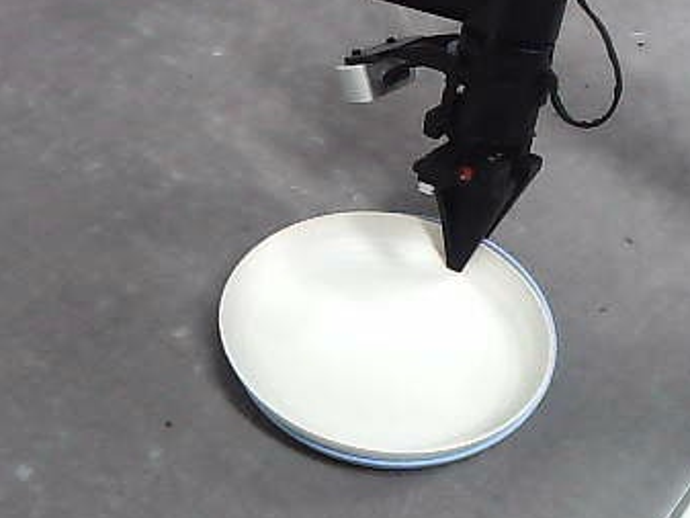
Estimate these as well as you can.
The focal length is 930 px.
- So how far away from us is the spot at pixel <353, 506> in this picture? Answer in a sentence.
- From where the picture was taken, the spot at pixel <353, 506> is about 19.9 inches away.
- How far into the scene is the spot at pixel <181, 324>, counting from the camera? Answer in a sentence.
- The spot at pixel <181, 324> lies at roughly 23.5 inches from the camera.
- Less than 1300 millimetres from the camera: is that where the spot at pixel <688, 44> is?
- yes
